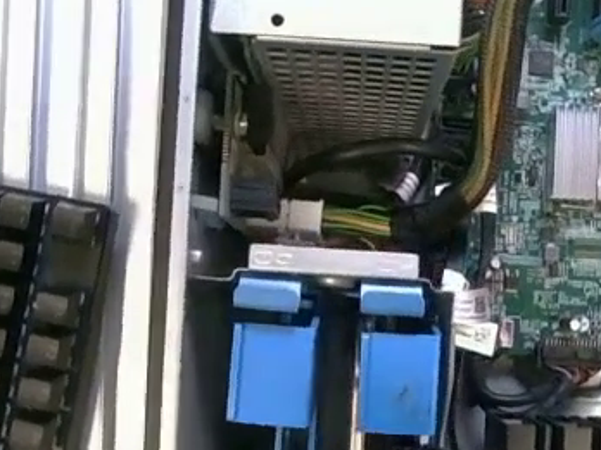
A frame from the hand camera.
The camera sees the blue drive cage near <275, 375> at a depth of 176 mm.
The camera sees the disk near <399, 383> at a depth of 174 mm.
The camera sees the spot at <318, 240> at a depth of 244 mm.
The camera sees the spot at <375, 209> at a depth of 253 mm.
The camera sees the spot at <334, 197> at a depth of 289 mm.
